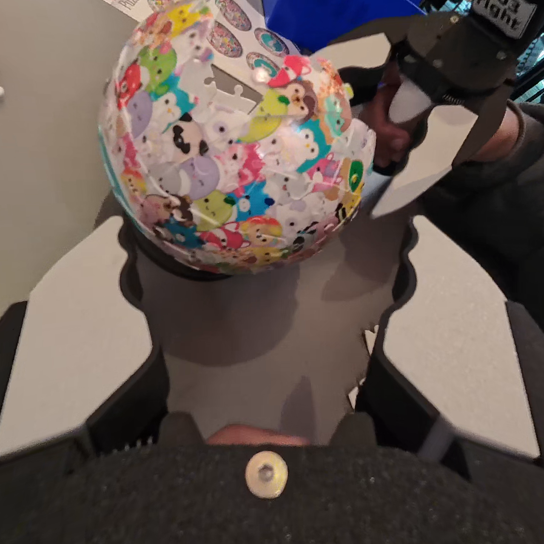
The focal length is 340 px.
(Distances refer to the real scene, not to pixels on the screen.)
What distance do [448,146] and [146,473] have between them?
0.217m

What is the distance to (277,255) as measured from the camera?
0.455ft

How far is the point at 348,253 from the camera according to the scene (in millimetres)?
284

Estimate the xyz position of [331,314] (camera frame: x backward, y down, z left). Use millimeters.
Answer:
(-247, 28, -42)

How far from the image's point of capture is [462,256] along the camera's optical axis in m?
0.099

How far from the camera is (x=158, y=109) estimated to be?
0.354ft

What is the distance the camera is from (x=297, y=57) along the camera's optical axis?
0.368ft

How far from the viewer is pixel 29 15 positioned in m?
0.214

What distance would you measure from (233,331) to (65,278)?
0.121 meters

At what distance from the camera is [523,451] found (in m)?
0.059

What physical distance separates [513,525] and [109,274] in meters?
0.093

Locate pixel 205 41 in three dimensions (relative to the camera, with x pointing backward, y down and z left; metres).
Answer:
(-0.104, -0.076, 0.022)

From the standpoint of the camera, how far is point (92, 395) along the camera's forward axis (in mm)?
66

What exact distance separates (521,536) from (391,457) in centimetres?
1.7

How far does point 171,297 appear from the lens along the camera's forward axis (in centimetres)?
19.2

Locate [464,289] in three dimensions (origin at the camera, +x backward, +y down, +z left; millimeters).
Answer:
(-88, 4, -49)
